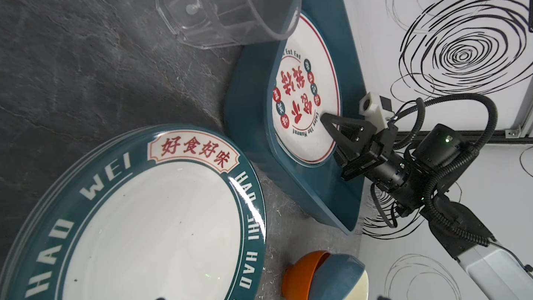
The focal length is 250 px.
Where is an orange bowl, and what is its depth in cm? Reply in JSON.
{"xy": [299, 273], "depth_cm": 35.5}
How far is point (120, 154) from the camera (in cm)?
14.6
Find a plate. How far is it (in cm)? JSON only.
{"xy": [148, 226], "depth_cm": 18.7}
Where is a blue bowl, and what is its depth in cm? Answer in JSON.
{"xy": [337, 276], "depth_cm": 32.5}
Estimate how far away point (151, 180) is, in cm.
18.0
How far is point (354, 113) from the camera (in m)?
0.51
